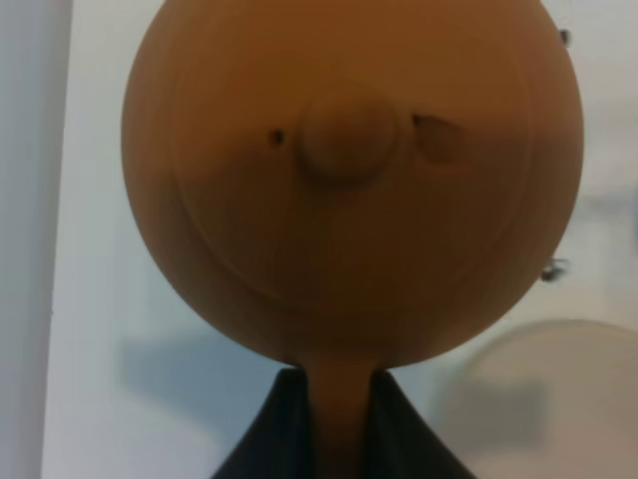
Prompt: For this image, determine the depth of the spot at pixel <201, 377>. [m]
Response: approximately 0.309 m

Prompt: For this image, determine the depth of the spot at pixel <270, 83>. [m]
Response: approximately 0.091 m

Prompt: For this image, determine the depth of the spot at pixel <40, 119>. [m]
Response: approximately 0.345 m

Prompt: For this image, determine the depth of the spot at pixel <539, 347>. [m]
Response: approximately 0.238 m

